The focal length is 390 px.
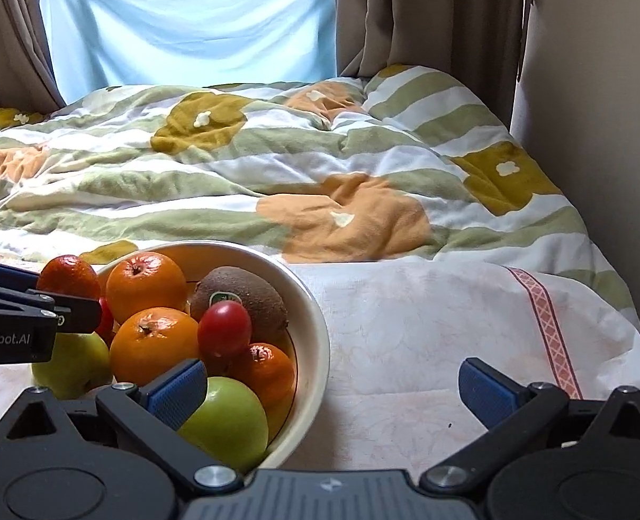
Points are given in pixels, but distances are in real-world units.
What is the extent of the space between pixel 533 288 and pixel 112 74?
1594 mm

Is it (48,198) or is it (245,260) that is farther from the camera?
(48,198)

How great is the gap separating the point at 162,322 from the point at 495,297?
0.769 ft

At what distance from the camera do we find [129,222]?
0.666m

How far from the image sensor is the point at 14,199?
0.718 m

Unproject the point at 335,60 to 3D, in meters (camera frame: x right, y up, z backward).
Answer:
(0.055, 0.722, -1.301)

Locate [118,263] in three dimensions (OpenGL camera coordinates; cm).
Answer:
(-15.0, -0.2, -26.7)

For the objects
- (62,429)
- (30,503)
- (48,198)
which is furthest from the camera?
(48,198)

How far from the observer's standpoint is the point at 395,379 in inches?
9.35

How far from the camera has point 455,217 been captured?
0.633 metres

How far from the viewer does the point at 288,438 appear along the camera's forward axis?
17.8cm

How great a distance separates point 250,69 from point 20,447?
4.800 feet

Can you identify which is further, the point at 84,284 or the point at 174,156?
the point at 174,156

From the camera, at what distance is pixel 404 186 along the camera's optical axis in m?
0.676

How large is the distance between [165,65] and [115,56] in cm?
22.4

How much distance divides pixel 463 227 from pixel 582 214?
49.9cm

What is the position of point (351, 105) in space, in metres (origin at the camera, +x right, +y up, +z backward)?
(0.084, 0.424, -1.023)

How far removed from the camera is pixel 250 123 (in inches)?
31.38

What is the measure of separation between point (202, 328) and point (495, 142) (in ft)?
2.664

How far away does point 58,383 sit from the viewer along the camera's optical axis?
184 millimetres

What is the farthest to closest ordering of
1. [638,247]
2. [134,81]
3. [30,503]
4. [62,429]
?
[134,81], [638,247], [62,429], [30,503]

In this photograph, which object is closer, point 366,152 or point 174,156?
point 366,152

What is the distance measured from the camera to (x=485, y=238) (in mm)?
596
